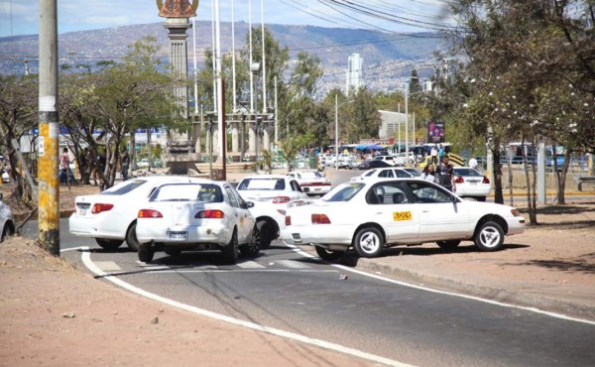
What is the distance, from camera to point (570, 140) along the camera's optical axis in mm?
22797

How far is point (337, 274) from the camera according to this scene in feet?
57.1

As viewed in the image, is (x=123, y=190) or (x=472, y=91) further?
(x=472, y=91)

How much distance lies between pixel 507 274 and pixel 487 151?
86.4 ft

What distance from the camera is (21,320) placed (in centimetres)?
1102

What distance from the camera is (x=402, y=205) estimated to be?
19.5 meters

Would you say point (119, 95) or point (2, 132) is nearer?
point (2, 132)

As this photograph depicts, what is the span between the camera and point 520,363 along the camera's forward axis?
9.38 meters

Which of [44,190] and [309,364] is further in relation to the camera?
[44,190]

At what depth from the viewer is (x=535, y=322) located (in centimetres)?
1178

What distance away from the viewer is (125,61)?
173 ft

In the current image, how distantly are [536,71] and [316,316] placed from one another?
20.0 feet

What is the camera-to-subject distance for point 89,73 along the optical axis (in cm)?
4694

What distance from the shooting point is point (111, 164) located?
4569 cm

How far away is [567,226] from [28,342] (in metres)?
20.9

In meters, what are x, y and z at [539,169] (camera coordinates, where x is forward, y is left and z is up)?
(38.22, -9.41, 0.56)

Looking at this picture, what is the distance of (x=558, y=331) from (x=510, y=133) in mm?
14387

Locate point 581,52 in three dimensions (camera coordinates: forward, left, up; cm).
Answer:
(1554, -448, 207)

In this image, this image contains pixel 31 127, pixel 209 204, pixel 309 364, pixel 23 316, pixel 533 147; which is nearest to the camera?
pixel 309 364

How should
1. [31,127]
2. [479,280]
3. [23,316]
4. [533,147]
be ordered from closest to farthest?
[23,316] < [479,280] < [533,147] < [31,127]

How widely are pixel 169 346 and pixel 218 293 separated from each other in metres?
4.70

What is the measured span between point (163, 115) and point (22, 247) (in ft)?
132

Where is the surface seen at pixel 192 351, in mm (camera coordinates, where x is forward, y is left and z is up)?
(9500, 1009, -1621)
